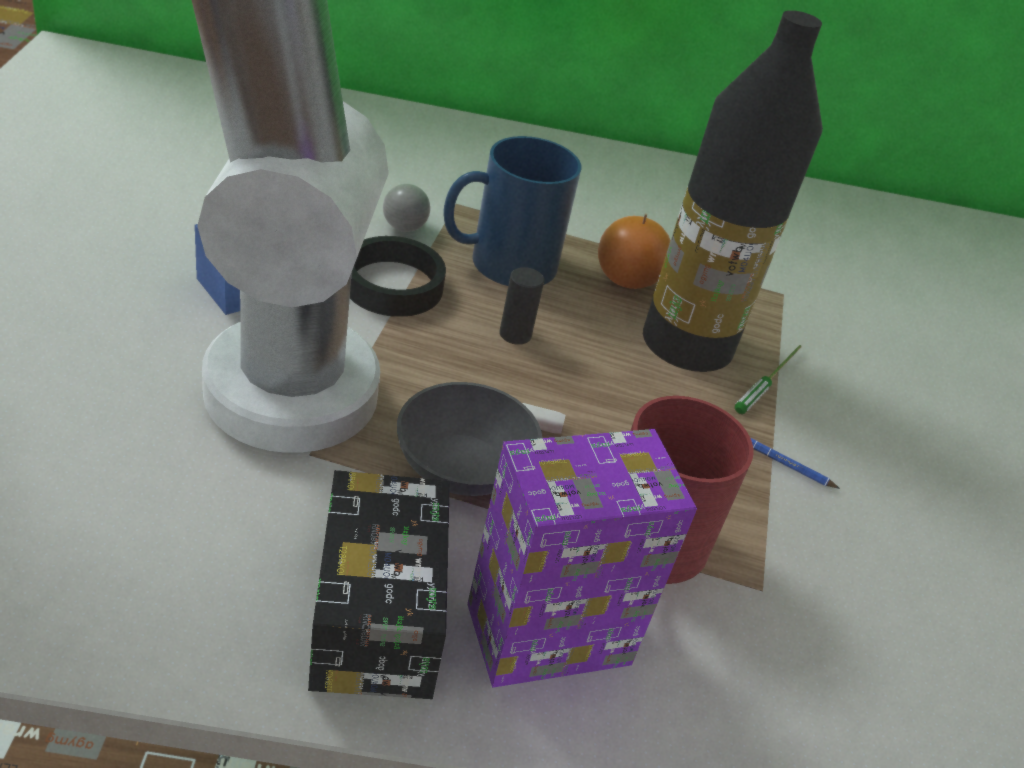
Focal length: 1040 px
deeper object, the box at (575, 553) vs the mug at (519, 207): The mug.
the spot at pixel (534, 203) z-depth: 935 mm.
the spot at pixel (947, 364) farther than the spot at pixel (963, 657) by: 274 mm.
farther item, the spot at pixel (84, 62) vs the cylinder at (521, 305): The spot at pixel (84, 62).
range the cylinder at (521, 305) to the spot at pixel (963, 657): 439 mm.
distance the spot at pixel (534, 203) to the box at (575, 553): 433 mm.
